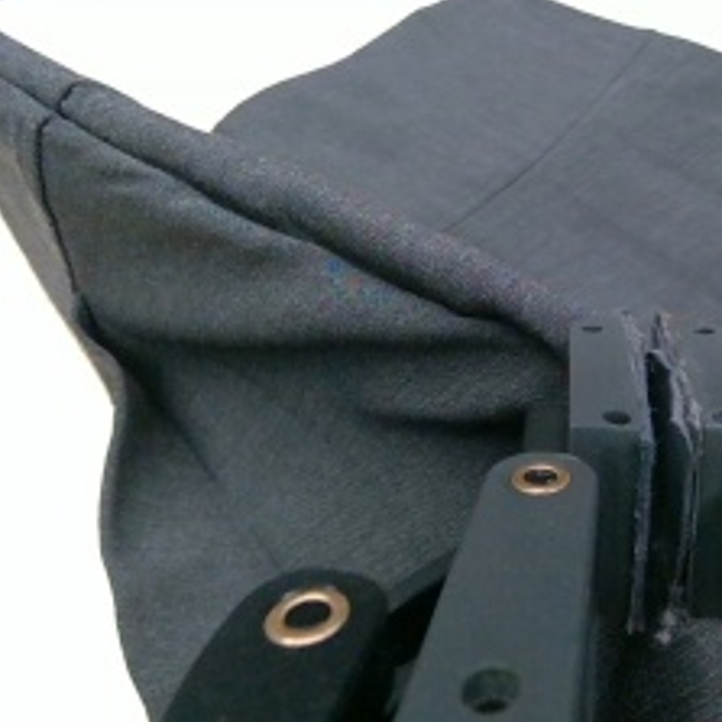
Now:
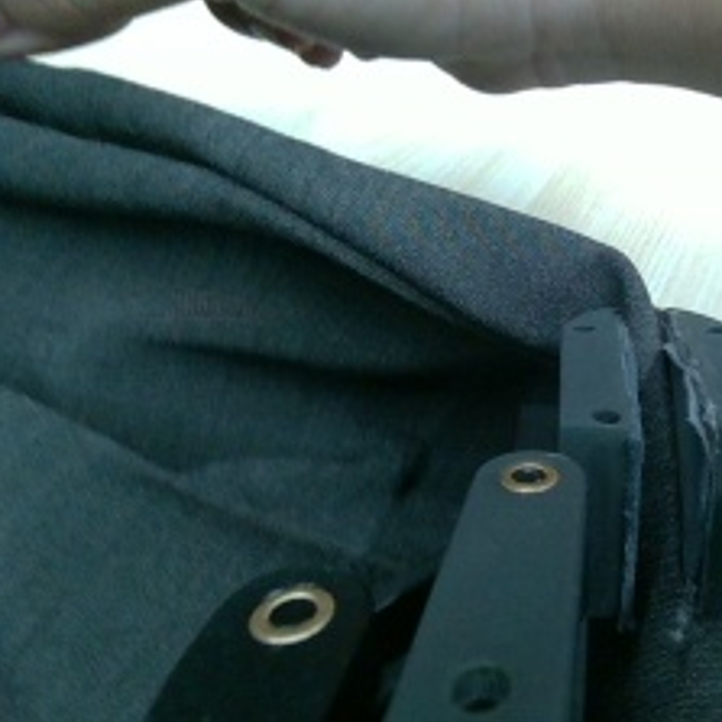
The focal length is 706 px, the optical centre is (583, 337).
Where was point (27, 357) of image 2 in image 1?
out of view
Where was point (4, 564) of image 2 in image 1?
out of view
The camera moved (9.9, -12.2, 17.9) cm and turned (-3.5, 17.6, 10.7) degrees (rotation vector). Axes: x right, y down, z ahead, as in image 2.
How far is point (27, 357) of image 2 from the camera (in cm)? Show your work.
Same point in image 1: out of view, so can't triangulate
Estimated depth ≈ 15.6 cm
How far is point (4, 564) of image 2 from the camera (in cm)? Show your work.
Same point in image 1: out of view, so can't triangulate
Estimated depth ≈ 12.0 cm
